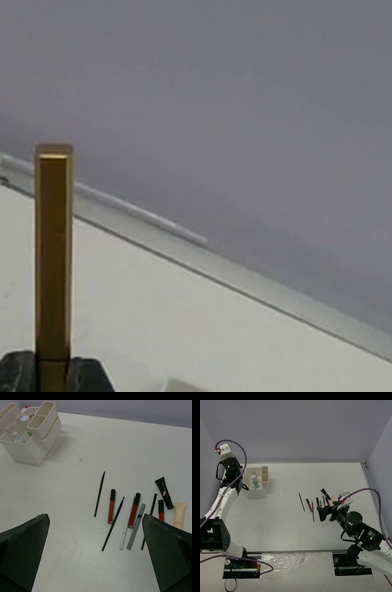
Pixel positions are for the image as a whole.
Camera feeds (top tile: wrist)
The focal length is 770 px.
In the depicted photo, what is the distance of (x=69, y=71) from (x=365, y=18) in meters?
0.191

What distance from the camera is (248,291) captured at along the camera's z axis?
549 mm

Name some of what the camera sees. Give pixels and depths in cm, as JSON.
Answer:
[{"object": "thin tan-gold pencil", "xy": [51, 226], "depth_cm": 13.0}]

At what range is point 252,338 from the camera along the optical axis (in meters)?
0.511

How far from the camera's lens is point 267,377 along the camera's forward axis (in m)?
0.494

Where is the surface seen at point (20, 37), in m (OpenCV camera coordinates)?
(-0.114, -0.102, 0.497)

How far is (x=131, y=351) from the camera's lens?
1.581 ft

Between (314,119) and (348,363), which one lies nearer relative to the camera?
(314,119)

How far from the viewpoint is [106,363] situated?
0.472 m

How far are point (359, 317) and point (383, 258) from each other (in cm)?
6.1

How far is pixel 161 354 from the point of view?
486 mm

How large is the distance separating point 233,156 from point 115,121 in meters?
0.082

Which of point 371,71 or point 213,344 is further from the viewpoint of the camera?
point 213,344

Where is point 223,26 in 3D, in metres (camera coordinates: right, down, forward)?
(0.013, -0.091, 0.436)

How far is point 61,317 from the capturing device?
0.135m

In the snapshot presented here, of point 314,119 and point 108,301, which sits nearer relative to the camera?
point 314,119

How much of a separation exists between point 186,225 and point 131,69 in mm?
134

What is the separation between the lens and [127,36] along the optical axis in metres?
0.465
